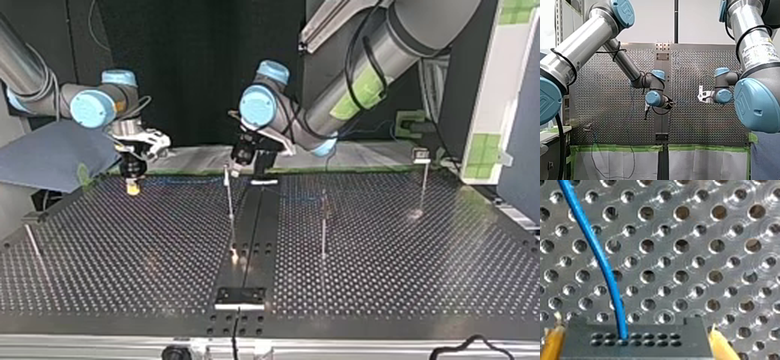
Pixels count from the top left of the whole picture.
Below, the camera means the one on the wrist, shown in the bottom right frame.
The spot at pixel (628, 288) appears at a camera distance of 10.4 inches.
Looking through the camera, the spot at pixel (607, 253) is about 9.9 inches away.
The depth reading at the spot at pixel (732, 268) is 10.1 inches.
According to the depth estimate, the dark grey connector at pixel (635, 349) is 4.3 inches from the camera.
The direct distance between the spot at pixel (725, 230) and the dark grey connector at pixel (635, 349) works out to 5.9 inches.
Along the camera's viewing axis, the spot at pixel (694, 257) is 9.9 inches out.
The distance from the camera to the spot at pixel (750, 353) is 11.1 inches.
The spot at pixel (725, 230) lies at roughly 9.6 inches from the camera.
